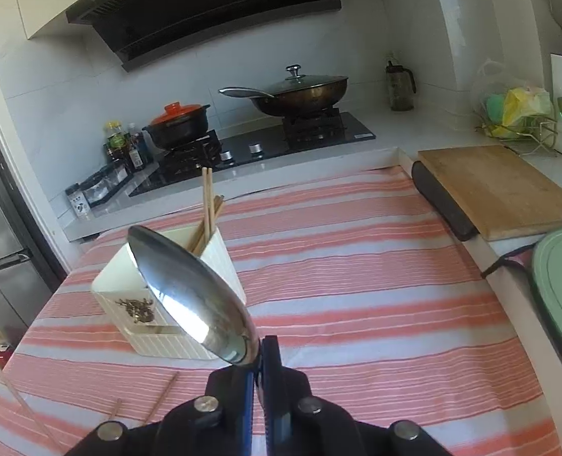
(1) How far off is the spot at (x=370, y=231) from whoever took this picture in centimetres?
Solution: The spot at (x=370, y=231) sits 51.0 centimeters from the camera.
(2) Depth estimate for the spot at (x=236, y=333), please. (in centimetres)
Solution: The distance between the camera and the spot at (x=236, y=333) comes out to 9.5 centimeters.
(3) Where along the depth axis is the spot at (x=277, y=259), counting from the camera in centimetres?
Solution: The distance between the camera and the spot at (x=277, y=259) comes out to 50.5 centimeters.
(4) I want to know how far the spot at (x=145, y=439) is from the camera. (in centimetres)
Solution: The spot at (x=145, y=439) lies at roughly 6.1 centimeters from the camera.
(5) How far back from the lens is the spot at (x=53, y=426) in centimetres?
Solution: Relative to the camera, the spot at (x=53, y=426) sits at a depth of 27.9 centimeters.
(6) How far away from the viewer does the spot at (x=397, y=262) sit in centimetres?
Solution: From the lens, the spot at (x=397, y=262) is about 43.0 centimeters away.
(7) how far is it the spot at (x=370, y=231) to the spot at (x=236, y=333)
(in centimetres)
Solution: A straight line from the spot at (x=370, y=231) to the spot at (x=236, y=333) would be 44.8 centimeters long.
